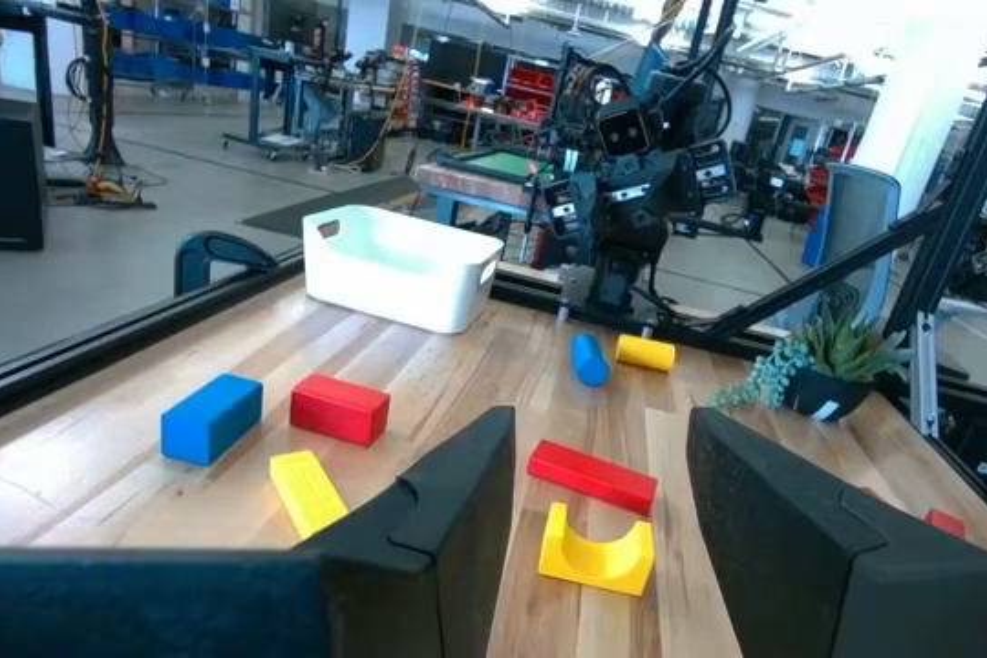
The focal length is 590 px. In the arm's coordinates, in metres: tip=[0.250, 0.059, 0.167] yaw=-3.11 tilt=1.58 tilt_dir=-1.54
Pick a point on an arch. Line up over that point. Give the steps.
Arch: pixel (593, 547)
Where the gripper would land: below the picture
Offset right in the picture ~ 0.046 m
Offset up in the picture ~ 0.191 m
Picture right, in the arm's axes = (cos(yaw), sin(yaw)) = (cos(-3.11), sin(-3.11)) = (-1.000, -0.032)
Picture up, in the arm's axes = (-sin(yaw), cos(yaw)) = (0.032, -1.000)
Move = offset right * picture right + offset up * picture up = 0.046 * (-1.000, -0.032) + 0.191 * (0.032, -1.000) = (-0.040, -0.192) m
Goal = tip + move = (0.250, 0.059) + (-0.040, -0.192) = (0.210, -0.133) m
Length of the move = sqrt((-0.040)**2 + (-0.192)**2) = 0.196 m
Lined up already (within 0.02 m)? 0.196 >= 0.02, so no
